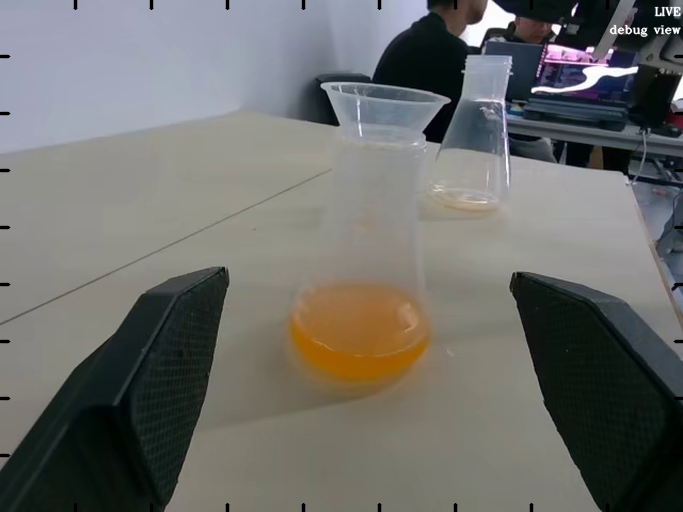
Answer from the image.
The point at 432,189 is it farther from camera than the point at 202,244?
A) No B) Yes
B
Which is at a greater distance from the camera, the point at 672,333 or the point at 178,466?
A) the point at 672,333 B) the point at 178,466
A
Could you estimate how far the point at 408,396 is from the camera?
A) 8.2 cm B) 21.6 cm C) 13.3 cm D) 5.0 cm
B
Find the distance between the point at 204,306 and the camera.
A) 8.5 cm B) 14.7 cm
A
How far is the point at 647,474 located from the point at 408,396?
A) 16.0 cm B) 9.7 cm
A
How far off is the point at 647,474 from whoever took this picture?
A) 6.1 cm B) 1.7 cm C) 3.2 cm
A
